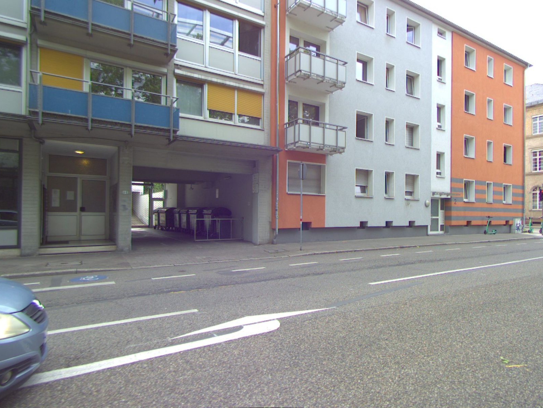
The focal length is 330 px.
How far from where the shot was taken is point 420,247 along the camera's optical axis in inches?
524

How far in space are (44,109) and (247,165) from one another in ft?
24.1

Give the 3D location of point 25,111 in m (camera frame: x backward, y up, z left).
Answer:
(-9.61, 2.56, 7.08)

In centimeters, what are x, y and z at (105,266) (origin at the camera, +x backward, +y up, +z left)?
(-860, -155, 429)

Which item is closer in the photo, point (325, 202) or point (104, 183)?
point (104, 183)

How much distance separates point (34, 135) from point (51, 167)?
2722 millimetres

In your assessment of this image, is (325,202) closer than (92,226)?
No

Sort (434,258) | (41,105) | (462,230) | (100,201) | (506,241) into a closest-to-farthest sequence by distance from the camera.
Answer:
1. (41,105)
2. (434,258)
3. (100,201)
4. (506,241)
5. (462,230)

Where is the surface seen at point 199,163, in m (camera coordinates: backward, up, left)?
(-12.99, 1.52, 2.81)

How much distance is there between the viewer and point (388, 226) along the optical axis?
17.9m

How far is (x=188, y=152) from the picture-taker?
12757 mm

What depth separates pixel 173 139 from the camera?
11.3m

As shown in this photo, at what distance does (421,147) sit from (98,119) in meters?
16.7

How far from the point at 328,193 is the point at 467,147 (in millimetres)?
12735

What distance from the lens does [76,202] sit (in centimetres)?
1248

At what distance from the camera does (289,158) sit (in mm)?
14391

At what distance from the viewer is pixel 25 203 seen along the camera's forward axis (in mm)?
9655

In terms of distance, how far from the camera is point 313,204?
15039 millimetres

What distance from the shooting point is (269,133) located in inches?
549

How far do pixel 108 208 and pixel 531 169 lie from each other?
45.2m

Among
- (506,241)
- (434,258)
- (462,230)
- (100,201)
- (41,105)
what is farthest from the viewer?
(462,230)

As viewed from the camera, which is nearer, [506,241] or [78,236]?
[78,236]

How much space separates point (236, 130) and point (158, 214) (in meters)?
10.8
